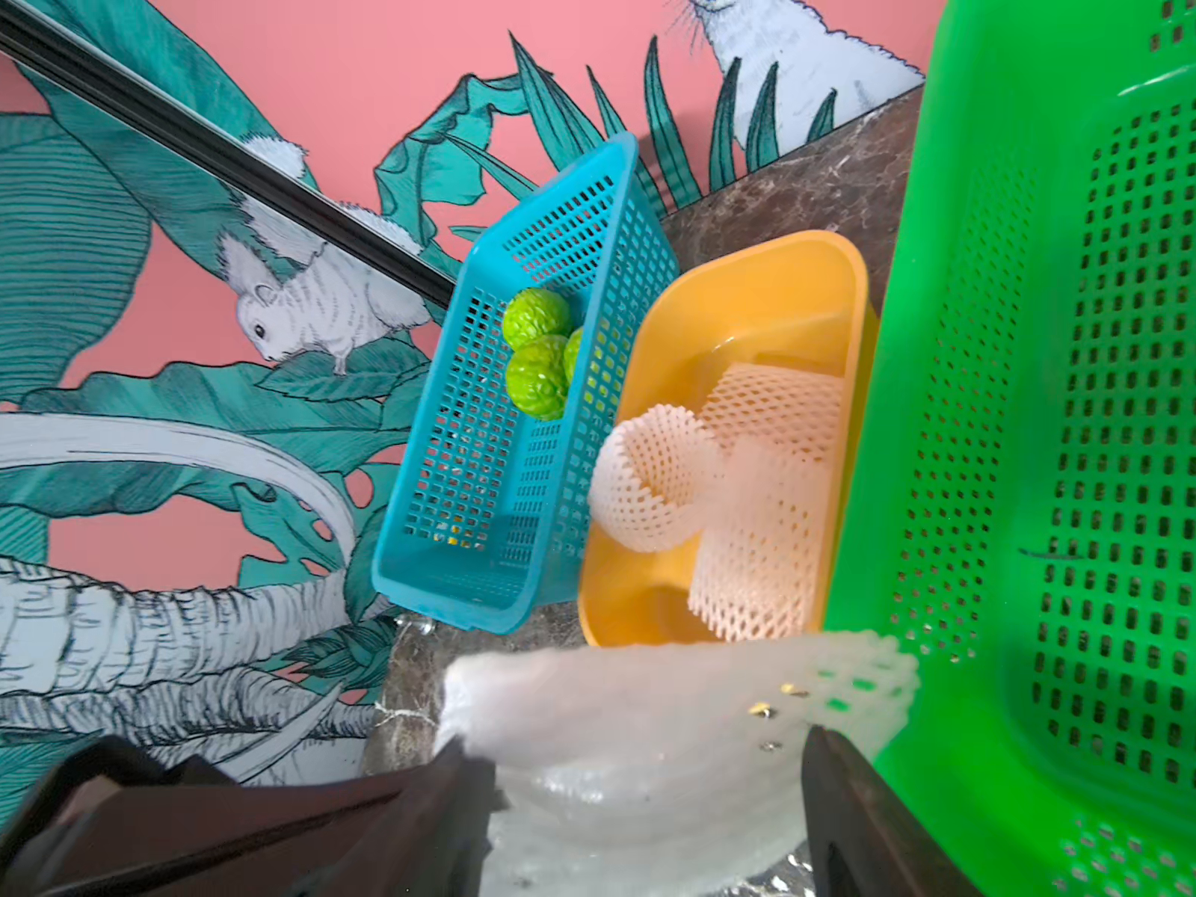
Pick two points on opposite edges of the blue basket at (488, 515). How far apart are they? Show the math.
Real size ≈ 35.7 cm
Edge pixels: (457, 626), (611, 138)
Size in the image = √((611 − 457)² + (626 − 138)²) = 512 px
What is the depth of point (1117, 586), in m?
0.199
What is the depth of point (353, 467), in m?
0.645
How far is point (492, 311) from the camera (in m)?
0.544
